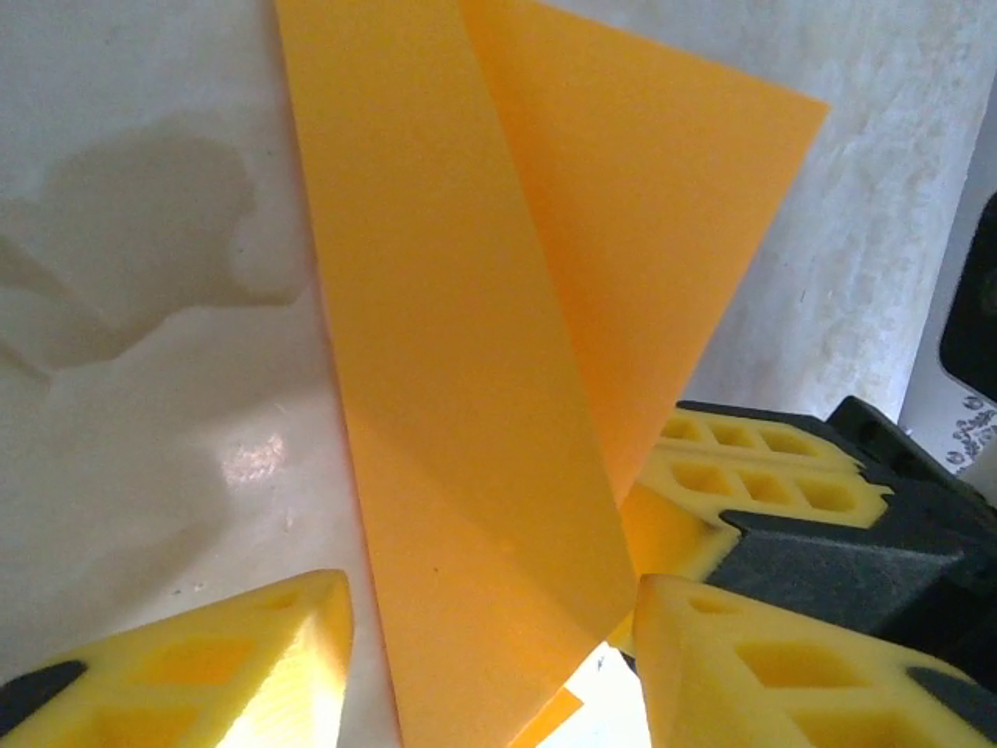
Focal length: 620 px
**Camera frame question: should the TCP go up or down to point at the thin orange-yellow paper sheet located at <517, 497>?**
up

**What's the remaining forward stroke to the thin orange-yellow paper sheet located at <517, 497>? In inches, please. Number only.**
0.2

